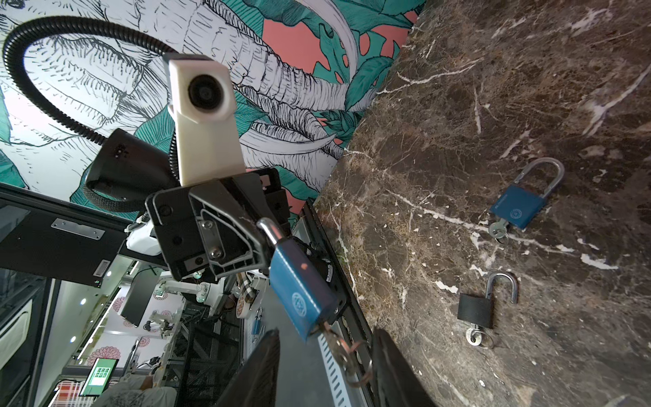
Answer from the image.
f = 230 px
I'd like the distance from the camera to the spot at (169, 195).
About 15.3 centimeters.
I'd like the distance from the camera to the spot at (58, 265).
About 64.2 centimeters.
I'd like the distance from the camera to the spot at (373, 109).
About 61.1 centimeters.
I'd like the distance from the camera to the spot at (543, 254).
About 22.7 centimeters.
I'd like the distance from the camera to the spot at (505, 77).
About 32.3 centimeters.
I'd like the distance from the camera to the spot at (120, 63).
About 50.4 centimeters.
